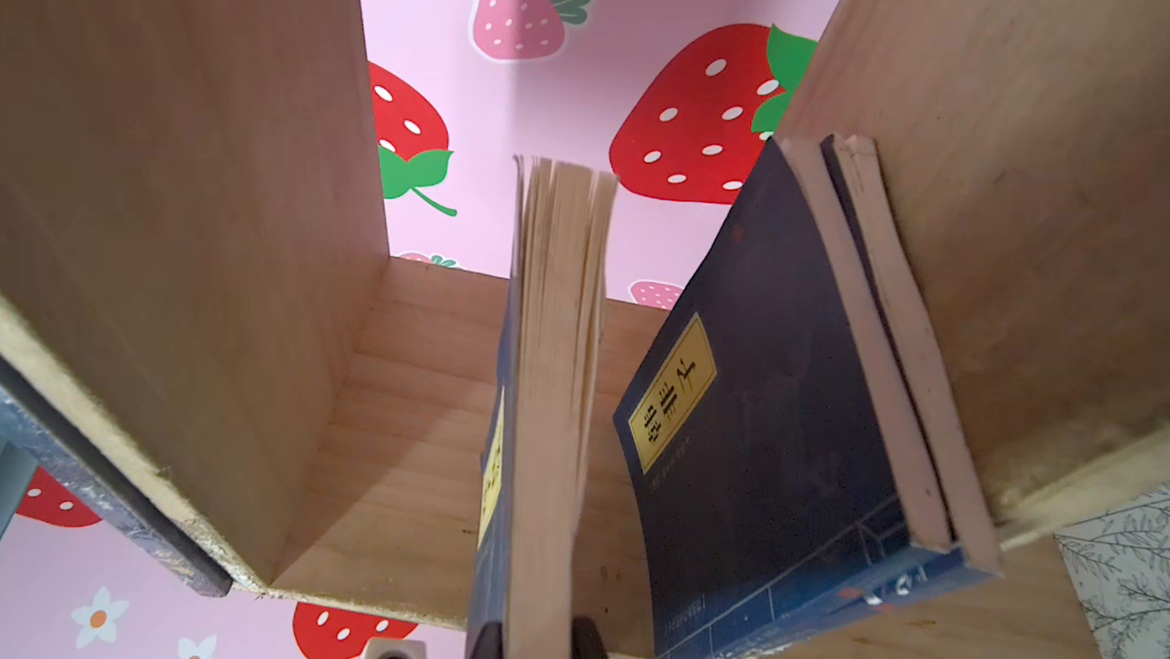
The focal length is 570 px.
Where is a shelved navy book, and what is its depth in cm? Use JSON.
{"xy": [801, 470], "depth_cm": 16.4}
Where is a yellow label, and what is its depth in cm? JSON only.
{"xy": [688, 371], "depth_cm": 24.6}
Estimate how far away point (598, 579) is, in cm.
28.4
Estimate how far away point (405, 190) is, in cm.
57.4
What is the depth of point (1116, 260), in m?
0.102
